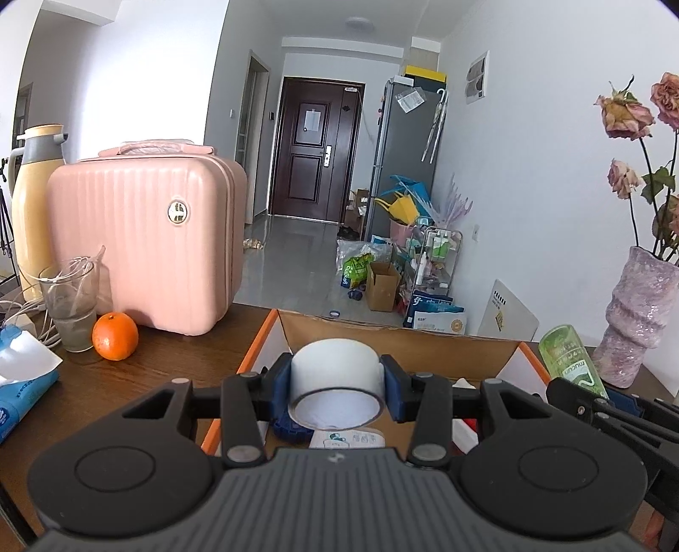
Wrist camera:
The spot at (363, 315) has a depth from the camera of 86 in.
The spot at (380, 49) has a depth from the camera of 133 in.
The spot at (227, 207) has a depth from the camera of 14 in.
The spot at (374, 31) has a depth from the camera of 115 in.
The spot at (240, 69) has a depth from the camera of 99 in.
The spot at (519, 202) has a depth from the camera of 48 in.
